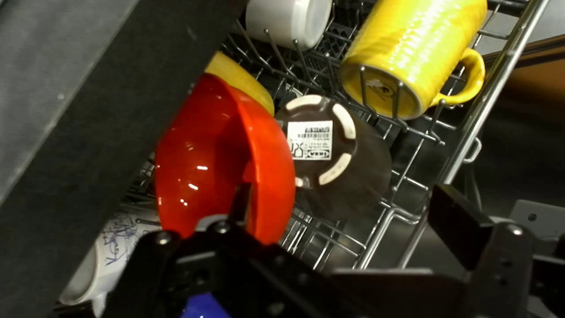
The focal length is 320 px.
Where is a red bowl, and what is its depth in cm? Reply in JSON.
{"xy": [224, 136], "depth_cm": 24.7}
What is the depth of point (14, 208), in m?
0.088
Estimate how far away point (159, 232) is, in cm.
10.5
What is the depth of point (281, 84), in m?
0.360
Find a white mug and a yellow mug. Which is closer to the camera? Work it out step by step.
White mug: at (293, 19), depth ≈ 30.7 cm
Yellow mug: at (408, 47), depth ≈ 24.4 cm
Comparison: 24.4 < 30.7
Answer: yellow mug
